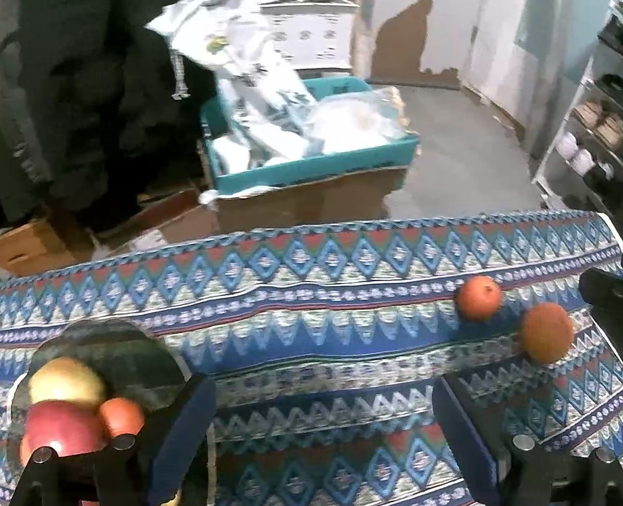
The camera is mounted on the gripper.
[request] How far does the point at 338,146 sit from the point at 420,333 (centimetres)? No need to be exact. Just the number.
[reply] 34
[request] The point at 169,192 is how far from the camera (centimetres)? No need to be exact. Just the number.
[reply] 75
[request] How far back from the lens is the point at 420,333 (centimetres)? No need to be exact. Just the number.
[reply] 29
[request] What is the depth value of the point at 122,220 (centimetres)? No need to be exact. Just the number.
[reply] 70
